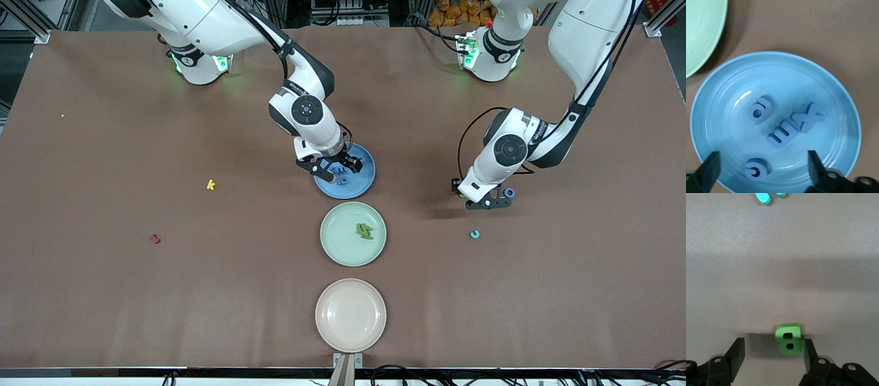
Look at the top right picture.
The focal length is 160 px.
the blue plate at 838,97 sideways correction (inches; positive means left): -3.0
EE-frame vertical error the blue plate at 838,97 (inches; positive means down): -2.3
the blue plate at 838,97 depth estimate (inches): 6.4
